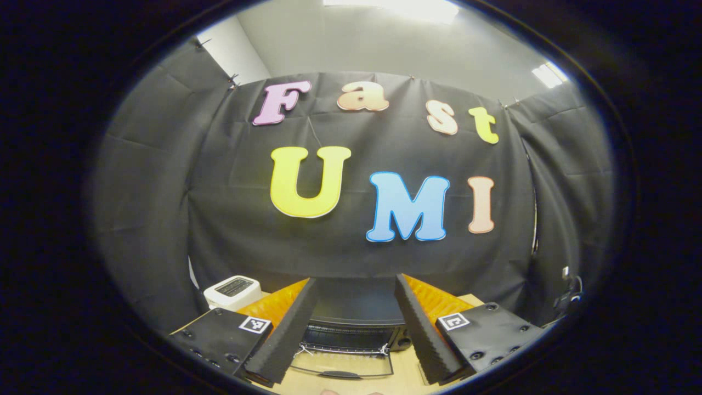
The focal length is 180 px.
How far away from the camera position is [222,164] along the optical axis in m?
0.716

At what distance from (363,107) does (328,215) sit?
0.604 m

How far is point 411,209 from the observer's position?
710 mm

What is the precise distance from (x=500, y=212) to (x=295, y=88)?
137.0cm

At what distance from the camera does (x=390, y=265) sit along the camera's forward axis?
691 mm

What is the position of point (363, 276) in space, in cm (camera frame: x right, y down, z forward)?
(5.3, 36.4, 68.9)

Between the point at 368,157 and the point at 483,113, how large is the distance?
857 mm

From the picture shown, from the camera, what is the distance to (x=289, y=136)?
729 mm

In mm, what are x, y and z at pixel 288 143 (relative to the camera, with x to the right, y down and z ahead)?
(-290, -301, 727)

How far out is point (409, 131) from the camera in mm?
729

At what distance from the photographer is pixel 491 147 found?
2.380 feet

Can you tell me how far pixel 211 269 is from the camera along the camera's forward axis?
2.286 ft

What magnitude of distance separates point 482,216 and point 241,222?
1.176 m

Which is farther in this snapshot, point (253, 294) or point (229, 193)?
point (229, 193)

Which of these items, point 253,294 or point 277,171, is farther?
point 277,171

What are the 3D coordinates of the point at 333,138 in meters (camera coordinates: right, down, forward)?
(-0.079, -0.317, 0.731)

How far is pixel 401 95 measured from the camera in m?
0.739

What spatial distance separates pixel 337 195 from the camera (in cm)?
69.5

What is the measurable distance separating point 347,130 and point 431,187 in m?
0.476

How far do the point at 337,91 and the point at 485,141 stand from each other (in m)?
0.875
